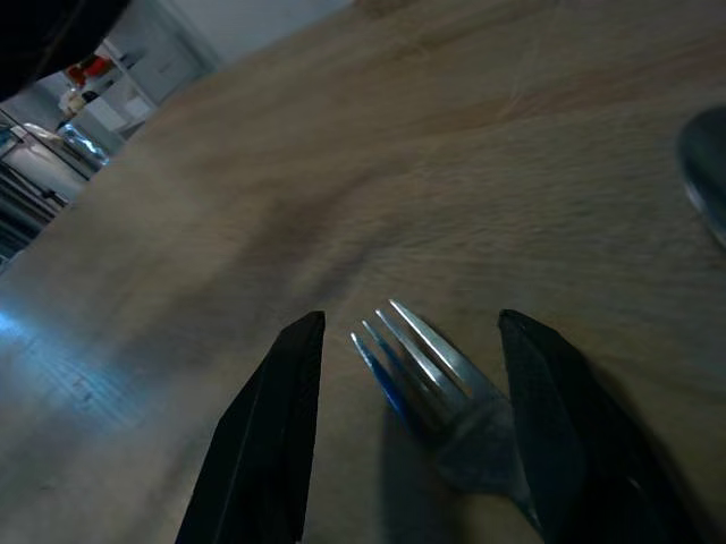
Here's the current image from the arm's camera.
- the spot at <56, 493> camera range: 191 millimeters
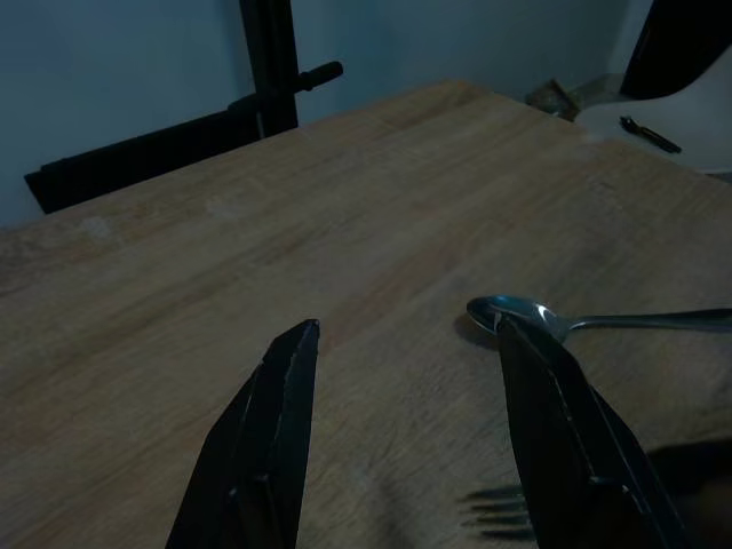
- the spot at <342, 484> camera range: 214 millimeters
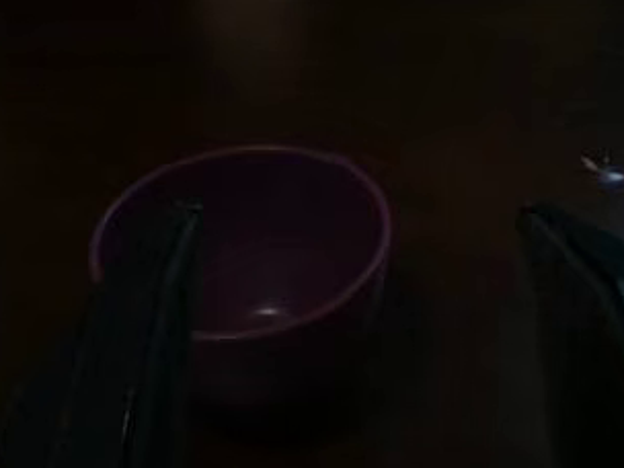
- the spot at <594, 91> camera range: 430 millimeters
